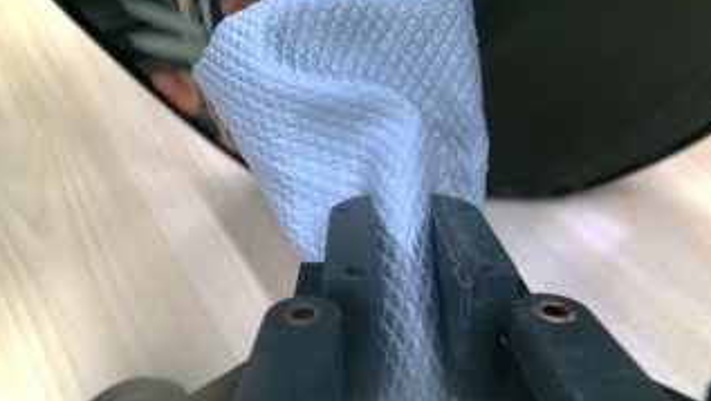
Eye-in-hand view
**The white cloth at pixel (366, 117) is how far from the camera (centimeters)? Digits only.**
9.9

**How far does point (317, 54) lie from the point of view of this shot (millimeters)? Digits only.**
97

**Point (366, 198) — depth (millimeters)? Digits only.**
98

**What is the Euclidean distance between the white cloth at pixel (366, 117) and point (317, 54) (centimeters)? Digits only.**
1.6

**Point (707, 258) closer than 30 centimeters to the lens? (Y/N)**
Y

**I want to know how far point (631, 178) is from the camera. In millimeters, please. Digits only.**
167

